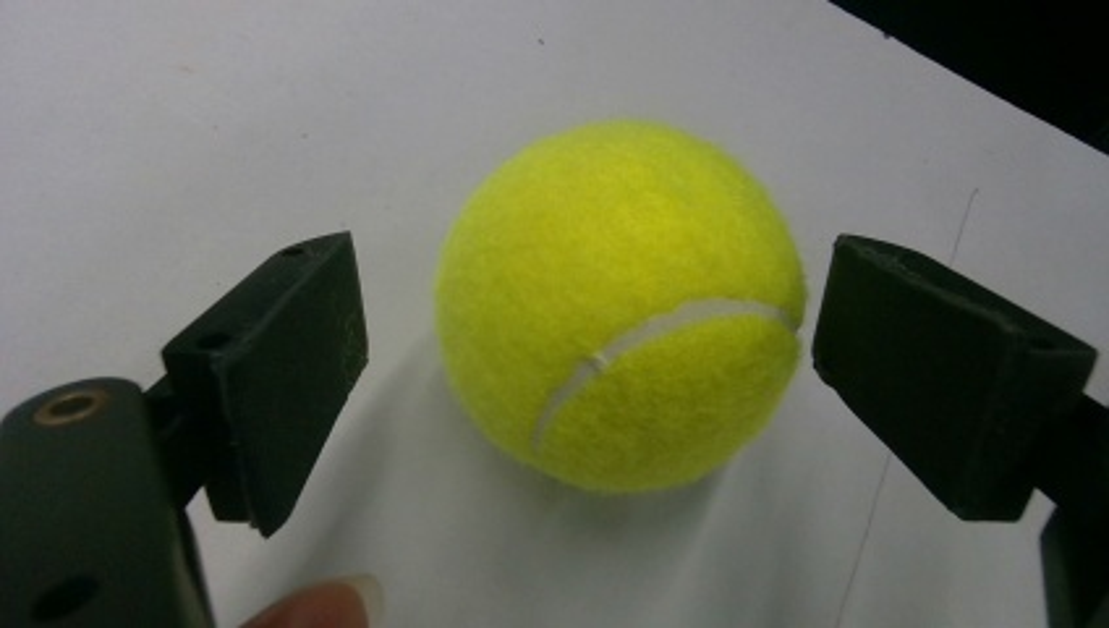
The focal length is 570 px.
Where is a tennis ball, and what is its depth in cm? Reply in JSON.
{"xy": [621, 304], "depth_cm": 7.7}
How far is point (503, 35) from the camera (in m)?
0.19
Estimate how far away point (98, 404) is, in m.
0.06
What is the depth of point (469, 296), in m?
0.09
